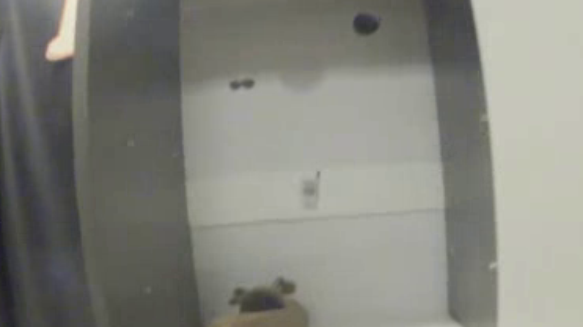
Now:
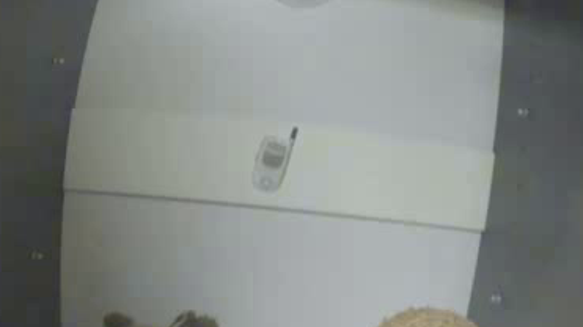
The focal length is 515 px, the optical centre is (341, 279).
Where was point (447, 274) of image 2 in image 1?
[428, 238]
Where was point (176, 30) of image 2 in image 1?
[233, 122]
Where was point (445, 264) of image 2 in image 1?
[426, 232]
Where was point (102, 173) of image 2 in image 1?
[211, 215]
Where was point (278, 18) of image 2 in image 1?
[293, 103]
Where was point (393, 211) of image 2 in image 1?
[386, 208]
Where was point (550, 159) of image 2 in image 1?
[460, 166]
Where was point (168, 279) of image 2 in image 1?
[261, 268]
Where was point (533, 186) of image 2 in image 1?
[456, 182]
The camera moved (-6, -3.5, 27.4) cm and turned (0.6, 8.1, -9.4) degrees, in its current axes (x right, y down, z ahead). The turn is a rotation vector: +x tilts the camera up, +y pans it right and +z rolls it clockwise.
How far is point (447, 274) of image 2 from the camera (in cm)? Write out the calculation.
In image 1: (428, 238)
Lens distortion: too large to triangulate
Depth ~ 42.0 cm
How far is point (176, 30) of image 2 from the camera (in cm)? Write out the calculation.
In image 1: (233, 122)
Lens distortion: too large to triangulate
Depth ~ 34.8 cm
